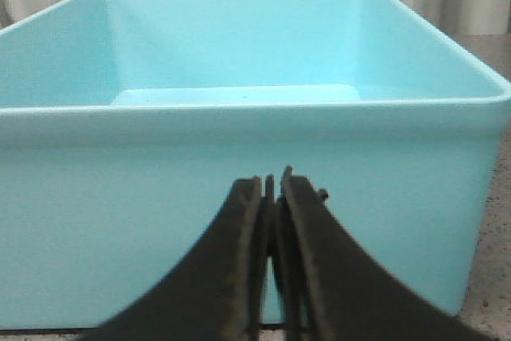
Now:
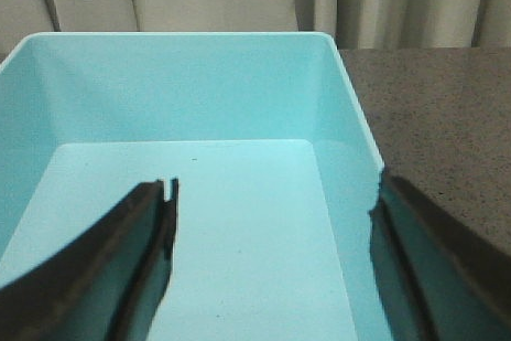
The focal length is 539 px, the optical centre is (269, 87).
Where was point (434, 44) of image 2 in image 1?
[470, 32]
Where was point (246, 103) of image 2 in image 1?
[293, 48]
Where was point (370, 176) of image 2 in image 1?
[413, 39]
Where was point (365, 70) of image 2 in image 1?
hidden
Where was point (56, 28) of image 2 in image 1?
hidden
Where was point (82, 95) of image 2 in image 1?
[144, 42]
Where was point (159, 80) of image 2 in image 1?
[213, 26]
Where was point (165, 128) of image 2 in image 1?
[218, 76]
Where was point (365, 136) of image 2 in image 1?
[407, 13]
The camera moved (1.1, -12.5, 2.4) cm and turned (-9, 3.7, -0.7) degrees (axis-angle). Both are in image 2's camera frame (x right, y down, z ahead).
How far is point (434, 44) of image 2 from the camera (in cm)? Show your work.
Match in image 1: (470, 32)
Lens distortion: small
Corrected for the turn = (470, 32) rotated by (9, -3.7, 0.7) degrees = (437, -51)
Shift in y = -51 - 44 = -95 px
Pixels from centre = -51 - 87 = -138 px
Depth = (focal length * move down - pixels from centre * move ahead) / shift = (539 * (-12.5) - (-138) * 2.4) / (-95) = (-6737.5 - (-331.2)) / (-95) = -6406.3 / (-95) = 67.4 cm
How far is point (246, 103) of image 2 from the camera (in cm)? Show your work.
Match in image 1: (293, 48)
Lens distortion: small
Corrected for the turn = (293, 48) rotated by (9, -3.7, 0.7) degrees = (259, -39)
Shift in y = -39 - 103 = -142 px
Pixels from centre = -39 - 87 = -126 px
Depth = (focal length * move down - pixels from centre * move ahead) / shift = (539 * (-12.5) - (-126) * 2.4) / (-142) = (-6737.5 - (-302.4)) / (-142) = -6435.1 / (-142) = 45.3 cm
